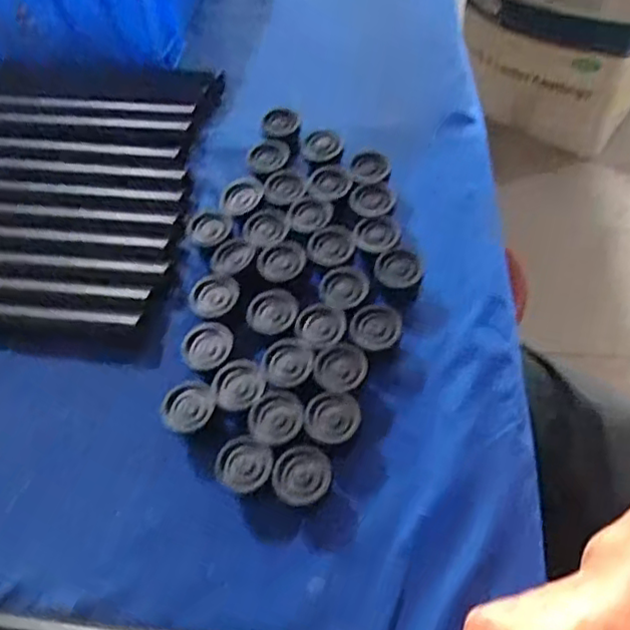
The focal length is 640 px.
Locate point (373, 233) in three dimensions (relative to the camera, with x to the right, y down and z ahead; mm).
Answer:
(44, -61, 483)

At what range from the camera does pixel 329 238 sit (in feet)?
1.59

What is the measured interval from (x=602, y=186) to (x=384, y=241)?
3.349 feet

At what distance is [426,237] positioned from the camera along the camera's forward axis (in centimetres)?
48.8

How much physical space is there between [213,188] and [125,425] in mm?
220

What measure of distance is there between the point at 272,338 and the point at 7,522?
0.684 ft

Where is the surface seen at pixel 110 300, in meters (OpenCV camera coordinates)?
(-0.154, -0.011, 0.490)

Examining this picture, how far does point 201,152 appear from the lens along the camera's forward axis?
0.57 meters

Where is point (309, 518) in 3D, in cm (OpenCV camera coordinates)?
(-0.3, 12.9, 40.5)

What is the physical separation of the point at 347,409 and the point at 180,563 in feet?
0.47

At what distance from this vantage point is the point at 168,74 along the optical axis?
1.964ft

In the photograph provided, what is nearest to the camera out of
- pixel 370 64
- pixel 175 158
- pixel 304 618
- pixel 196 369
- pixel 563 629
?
pixel 563 629

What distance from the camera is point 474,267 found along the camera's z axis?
1.580ft

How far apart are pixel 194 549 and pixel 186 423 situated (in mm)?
80

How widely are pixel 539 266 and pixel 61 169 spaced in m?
0.95

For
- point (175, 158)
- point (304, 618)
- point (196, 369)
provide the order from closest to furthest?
1. point (304, 618)
2. point (196, 369)
3. point (175, 158)

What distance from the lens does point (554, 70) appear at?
1.25m

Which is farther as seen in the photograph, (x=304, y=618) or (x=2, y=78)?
(x=2, y=78)

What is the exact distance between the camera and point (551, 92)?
4.354 feet

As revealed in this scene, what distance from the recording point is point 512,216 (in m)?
1.28

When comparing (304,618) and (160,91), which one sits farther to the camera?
(160,91)

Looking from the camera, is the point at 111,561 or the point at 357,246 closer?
the point at 111,561

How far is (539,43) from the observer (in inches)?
48.56
